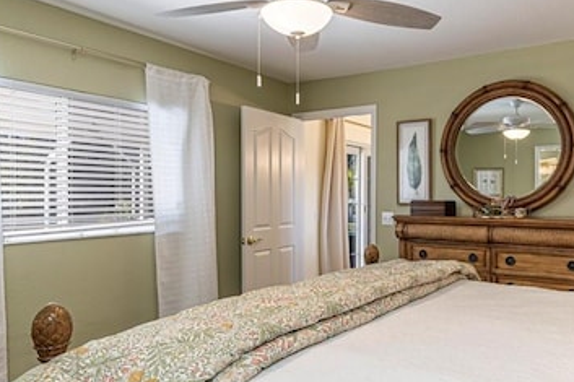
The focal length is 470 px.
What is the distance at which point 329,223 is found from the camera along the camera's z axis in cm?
565

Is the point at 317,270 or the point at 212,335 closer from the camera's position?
the point at 212,335

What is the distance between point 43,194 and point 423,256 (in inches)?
99.9

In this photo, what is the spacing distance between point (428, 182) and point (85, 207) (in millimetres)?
2540

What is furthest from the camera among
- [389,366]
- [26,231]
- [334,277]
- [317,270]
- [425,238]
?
[317,270]

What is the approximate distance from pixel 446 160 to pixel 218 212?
189cm

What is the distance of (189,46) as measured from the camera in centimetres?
365

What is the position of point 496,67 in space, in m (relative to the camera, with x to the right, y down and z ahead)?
(1.63, -0.96, 3.47)

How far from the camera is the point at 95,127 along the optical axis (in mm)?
3162

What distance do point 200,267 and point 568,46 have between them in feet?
10.1

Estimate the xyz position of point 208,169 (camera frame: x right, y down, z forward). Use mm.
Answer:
(-552, -154, 3586)

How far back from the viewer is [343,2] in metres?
1.95

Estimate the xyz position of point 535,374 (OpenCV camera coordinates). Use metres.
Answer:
(0.65, 0.48, 1.14)

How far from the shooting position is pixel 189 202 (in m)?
3.48

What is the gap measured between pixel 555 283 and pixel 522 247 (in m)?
0.30

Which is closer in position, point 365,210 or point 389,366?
point 389,366

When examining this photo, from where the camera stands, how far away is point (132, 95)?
3326 mm

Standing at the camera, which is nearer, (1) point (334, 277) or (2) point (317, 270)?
(1) point (334, 277)

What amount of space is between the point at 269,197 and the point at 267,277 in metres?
0.69

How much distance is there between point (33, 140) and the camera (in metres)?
2.88

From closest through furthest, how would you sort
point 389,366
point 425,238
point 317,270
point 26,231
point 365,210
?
1. point 389,366
2. point 26,231
3. point 425,238
4. point 317,270
5. point 365,210

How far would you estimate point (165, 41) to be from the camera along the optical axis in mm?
3529

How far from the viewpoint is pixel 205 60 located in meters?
3.83
